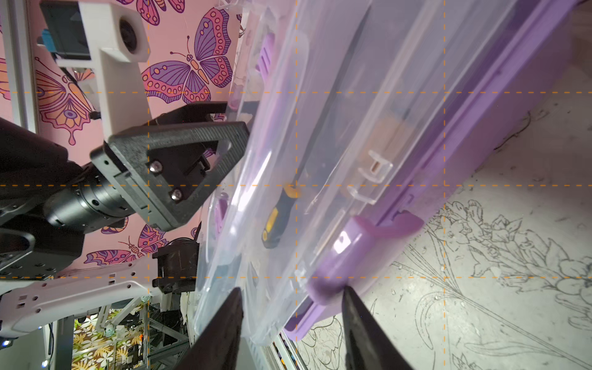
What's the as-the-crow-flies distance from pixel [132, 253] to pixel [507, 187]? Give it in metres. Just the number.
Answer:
0.822
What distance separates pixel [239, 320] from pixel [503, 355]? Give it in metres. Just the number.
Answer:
0.174
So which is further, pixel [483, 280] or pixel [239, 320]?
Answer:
pixel [483, 280]
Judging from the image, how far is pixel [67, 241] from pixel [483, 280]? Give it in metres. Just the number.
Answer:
0.344
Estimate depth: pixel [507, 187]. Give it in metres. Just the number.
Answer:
0.136
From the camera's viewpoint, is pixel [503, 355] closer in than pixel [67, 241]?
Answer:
yes
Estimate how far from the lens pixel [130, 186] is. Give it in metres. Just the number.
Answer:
0.142
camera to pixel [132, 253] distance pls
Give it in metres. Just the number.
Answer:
0.631
